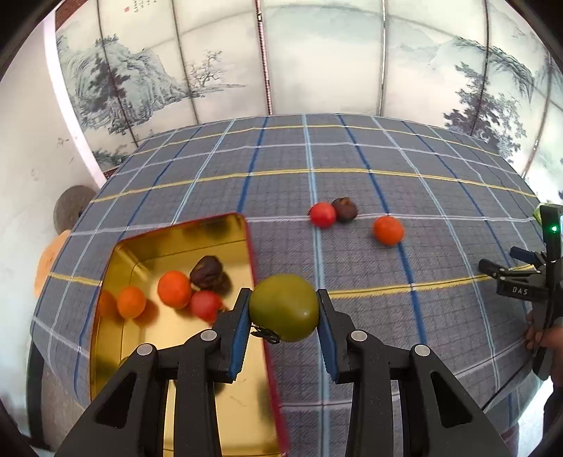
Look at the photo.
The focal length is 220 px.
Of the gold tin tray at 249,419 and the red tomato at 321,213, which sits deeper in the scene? The red tomato
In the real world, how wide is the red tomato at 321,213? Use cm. 3.1 cm
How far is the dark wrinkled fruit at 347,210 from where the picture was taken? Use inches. 10.0 in
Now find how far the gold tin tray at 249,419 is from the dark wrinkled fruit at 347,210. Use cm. 24.8 cm
